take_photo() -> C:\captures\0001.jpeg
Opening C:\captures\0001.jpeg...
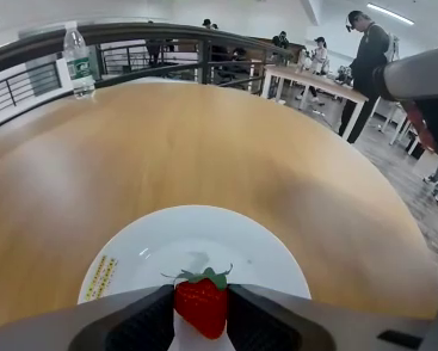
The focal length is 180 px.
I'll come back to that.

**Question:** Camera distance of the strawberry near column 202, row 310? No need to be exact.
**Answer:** Around 84 mm.

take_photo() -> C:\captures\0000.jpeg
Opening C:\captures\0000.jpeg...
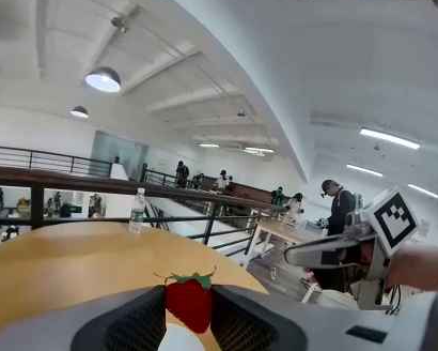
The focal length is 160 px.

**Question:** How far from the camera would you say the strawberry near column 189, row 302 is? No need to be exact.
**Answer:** Close to 85 mm.

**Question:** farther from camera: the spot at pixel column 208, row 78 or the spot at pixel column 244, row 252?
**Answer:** That's the spot at pixel column 208, row 78.

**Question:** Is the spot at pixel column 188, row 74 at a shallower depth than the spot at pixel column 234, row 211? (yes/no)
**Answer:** Yes.

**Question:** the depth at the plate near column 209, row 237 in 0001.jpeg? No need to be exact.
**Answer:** Roughly 133 mm.

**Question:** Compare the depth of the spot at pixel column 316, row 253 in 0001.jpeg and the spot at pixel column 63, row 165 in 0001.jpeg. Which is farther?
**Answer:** The spot at pixel column 63, row 165 in 0001.jpeg lies farther out.

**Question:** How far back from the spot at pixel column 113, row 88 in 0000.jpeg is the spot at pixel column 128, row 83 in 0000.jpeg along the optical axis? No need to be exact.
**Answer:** Looks like 2495 mm.

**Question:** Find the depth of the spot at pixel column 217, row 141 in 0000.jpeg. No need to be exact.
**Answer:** It's roughly 6860 mm from the lens.

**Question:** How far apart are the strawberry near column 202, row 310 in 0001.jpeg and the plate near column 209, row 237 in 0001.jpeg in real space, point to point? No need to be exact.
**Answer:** I get 56 mm.

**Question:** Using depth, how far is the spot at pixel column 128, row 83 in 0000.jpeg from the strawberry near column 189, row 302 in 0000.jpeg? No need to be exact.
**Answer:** Roughly 6074 mm.

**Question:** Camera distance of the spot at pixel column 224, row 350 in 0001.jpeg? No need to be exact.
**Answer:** Around 77 mm.

